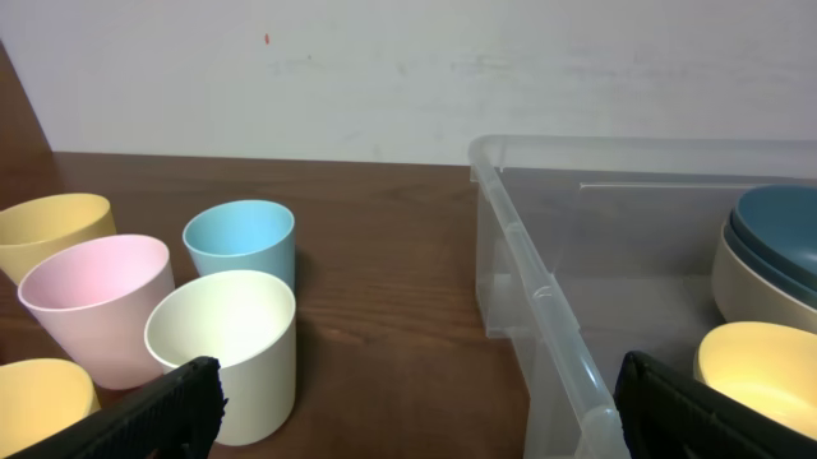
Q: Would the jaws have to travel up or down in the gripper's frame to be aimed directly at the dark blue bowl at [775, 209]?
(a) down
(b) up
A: (a) down
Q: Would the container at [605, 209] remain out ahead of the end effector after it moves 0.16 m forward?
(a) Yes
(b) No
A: (a) Yes
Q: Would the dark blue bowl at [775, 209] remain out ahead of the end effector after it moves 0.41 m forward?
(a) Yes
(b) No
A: (b) No
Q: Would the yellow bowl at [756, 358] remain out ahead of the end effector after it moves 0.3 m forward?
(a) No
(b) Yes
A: (a) No
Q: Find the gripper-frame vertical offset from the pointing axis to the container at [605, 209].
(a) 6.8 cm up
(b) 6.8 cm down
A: (b) 6.8 cm down
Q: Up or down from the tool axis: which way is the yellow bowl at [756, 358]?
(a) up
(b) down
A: (b) down
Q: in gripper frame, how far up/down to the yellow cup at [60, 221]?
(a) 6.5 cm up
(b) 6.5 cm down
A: (b) 6.5 cm down
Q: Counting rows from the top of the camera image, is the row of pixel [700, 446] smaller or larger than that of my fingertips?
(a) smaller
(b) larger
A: (b) larger
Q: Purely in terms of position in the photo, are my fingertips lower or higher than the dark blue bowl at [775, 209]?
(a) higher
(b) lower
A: (b) lower
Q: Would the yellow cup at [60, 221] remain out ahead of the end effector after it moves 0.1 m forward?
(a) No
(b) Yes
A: (b) Yes
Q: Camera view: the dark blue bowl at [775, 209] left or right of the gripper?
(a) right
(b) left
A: (a) right
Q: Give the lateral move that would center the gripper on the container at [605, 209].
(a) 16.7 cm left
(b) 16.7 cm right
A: (b) 16.7 cm right
